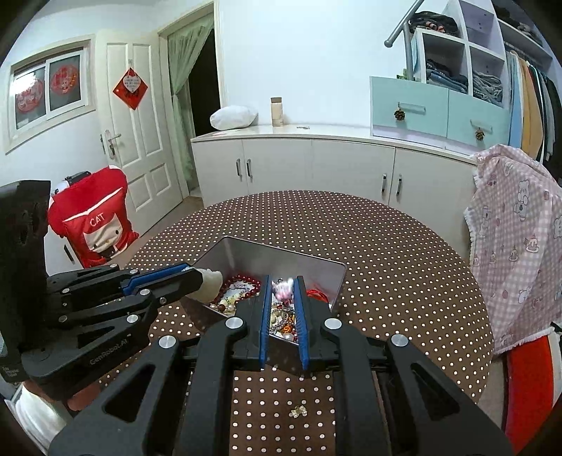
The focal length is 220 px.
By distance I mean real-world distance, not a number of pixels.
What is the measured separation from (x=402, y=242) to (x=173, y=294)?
0.328 metres

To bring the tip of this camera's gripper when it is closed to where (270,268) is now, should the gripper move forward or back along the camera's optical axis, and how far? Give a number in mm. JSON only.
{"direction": "forward", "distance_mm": 109}

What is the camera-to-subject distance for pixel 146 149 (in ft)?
5.363

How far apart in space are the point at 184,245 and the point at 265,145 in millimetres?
802

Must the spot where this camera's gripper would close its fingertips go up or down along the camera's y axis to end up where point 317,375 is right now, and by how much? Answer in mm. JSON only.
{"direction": "down", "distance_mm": 96}

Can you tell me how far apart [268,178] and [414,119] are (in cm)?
77.8

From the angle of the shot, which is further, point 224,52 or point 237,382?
point 224,52

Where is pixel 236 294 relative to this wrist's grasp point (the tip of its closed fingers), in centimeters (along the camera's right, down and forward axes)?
(-5.3, 4.1, 11.6)

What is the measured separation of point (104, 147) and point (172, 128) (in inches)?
34.49

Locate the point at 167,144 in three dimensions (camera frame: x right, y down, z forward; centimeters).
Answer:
(-116.4, -87.1, 190.3)

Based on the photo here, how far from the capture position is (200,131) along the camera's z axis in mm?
2126

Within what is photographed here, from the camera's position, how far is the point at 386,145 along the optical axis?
2.534 ft

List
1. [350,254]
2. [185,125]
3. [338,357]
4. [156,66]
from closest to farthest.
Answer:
1. [338,357]
2. [350,254]
3. [156,66]
4. [185,125]

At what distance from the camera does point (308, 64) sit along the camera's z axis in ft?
3.495

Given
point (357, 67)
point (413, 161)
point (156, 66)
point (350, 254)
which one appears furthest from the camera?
point (156, 66)

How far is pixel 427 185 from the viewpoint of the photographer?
0.765 metres

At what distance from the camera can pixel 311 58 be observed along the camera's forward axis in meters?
1.036

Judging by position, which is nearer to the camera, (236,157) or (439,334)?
(439,334)

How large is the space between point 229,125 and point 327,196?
1.129 meters

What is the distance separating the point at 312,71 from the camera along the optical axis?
3.554ft

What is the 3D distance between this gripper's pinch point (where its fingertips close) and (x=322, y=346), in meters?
0.061

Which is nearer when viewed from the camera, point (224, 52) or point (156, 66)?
point (224, 52)

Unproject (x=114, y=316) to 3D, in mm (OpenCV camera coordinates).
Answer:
(-90, 48, 85)

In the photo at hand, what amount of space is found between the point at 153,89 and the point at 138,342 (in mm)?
2292

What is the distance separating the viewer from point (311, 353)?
67 millimetres

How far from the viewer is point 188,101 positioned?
6.632 feet

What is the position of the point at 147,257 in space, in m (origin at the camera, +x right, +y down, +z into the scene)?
(-0.228, 0.049, 0.321)
